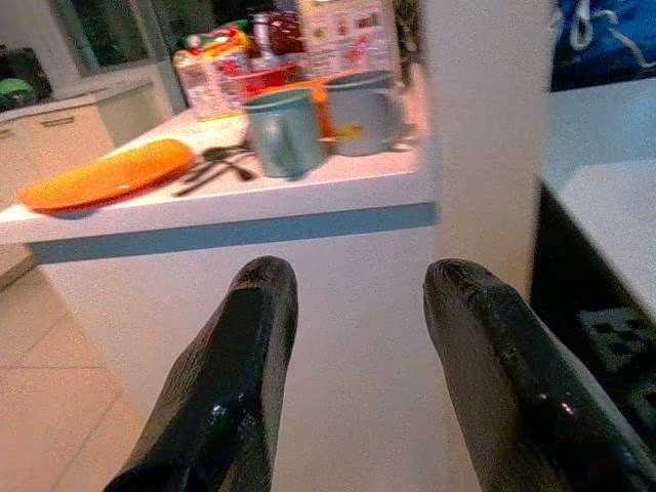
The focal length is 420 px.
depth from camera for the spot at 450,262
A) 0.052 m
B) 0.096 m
B) 0.096 m
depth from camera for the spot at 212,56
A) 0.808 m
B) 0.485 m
A) 0.808 m
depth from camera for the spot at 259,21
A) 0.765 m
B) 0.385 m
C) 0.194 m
A) 0.765 m
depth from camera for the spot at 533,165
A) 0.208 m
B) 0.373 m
B) 0.373 m
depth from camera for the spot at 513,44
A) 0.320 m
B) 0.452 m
A) 0.320 m
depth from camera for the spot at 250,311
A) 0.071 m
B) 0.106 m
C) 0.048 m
A) 0.071 m
